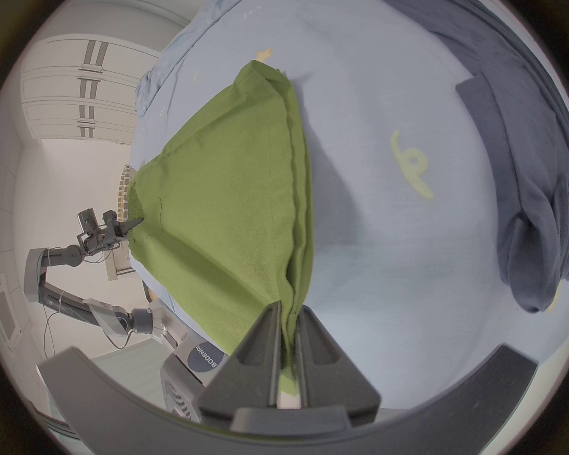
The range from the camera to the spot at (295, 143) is 117 mm.
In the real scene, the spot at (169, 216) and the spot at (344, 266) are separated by 292 mm, point to point.
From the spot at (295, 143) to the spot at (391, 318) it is 156 mm.
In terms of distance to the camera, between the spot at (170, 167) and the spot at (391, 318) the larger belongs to the spot at (170, 167).
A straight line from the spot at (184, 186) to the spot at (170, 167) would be 72 mm long.
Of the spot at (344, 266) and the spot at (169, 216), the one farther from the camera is the spot at (169, 216).
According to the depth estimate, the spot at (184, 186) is 209 mm from the camera.
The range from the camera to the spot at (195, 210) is 191 mm.
